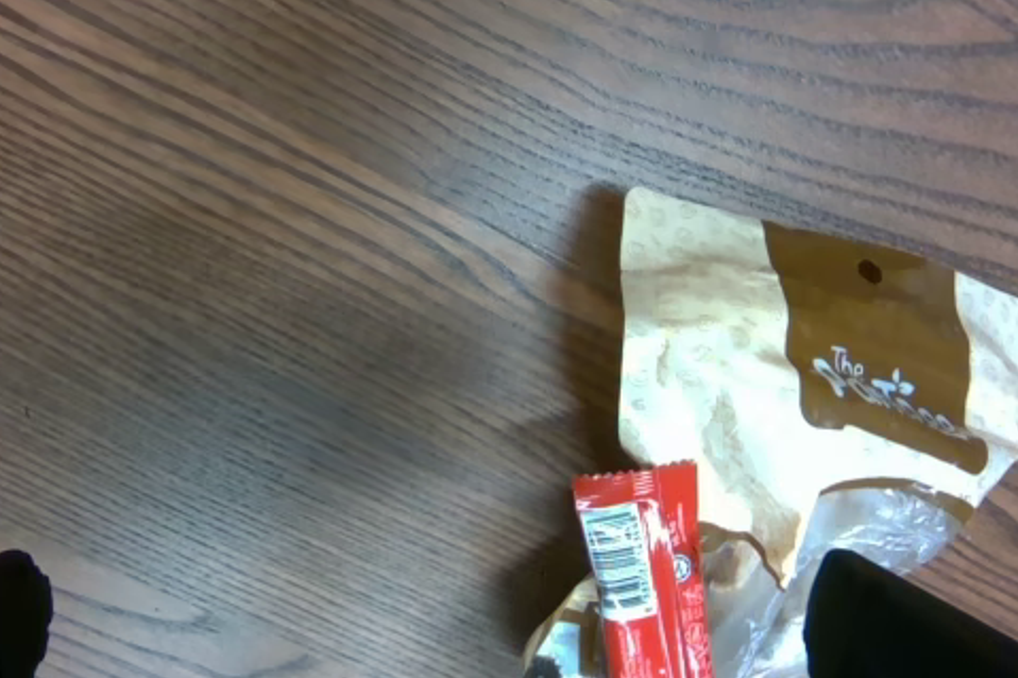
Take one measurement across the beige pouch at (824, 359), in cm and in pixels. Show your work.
Real size ≈ 10.2 cm
Edges: (773, 572), (853, 242)
Apparent size = √((853 − 773)² + (572 − 242)²) = 340 px
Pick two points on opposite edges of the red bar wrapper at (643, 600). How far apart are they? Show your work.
Real size ≈ 2.8 cm
Edges: (602, 604), (701, 595)
Apparent size = √((701 − 602)² + (604 − 595)²) = 99 px
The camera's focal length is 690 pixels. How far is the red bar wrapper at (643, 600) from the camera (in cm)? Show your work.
Depth = focal length × real size / apparent size = 690 × 2.8 / 99 = 19.5 cm
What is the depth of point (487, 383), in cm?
22.5
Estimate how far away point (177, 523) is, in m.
0.233
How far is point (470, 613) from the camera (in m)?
0.244
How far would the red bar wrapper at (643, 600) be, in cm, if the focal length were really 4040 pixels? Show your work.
Depth = focal length × real size / apparent size = 4040 × 2.8 / 99 = 114.3 cm
